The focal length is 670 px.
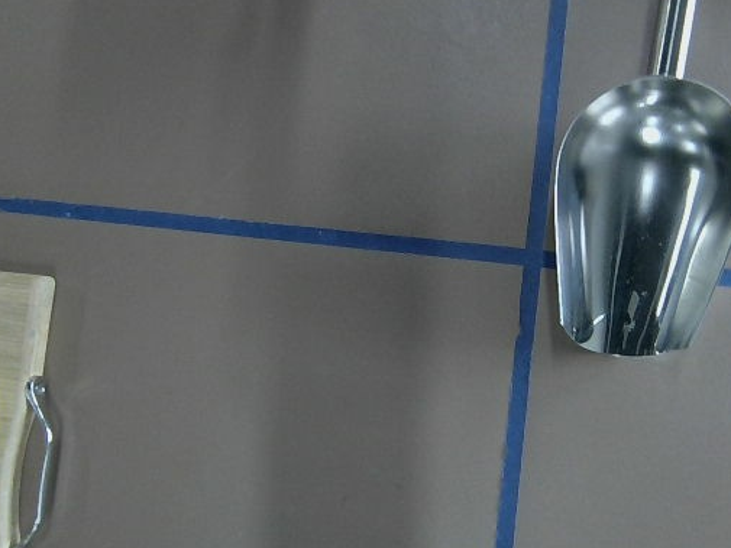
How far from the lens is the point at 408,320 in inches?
15.44

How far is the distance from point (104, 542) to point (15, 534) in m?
0.06

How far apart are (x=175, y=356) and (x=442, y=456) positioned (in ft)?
0.56

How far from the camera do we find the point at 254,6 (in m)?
0.42

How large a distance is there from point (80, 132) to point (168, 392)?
175 millimetres

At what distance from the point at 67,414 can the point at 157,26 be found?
9.82 inches

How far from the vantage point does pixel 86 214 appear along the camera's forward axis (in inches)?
16.74

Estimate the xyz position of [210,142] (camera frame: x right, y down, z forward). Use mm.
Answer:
(-96, -82, 416)

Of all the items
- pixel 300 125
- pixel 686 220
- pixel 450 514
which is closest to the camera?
pixel 686 220

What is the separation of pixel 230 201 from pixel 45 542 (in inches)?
9.31

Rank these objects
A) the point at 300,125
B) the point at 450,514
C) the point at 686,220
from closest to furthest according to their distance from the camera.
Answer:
the point at 686,220, the point at 450,514, the point at 300,125

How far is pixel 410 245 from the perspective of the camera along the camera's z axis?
0.40m

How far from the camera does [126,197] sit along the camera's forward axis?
0.42 m

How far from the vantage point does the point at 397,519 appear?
1.267 feet

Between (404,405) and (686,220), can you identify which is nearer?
(686,220)

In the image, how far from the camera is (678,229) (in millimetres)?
345

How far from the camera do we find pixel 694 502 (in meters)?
0.36

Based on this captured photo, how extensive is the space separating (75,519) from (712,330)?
1.277 ft

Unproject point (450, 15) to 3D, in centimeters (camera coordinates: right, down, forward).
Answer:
(5.2, -15.6, 39.9)

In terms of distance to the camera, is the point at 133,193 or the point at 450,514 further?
the point at 133,193

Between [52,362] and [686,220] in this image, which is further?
[52,362]

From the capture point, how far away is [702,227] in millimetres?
341

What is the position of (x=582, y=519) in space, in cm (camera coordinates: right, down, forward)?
(12.0, 13.6, 37.2)
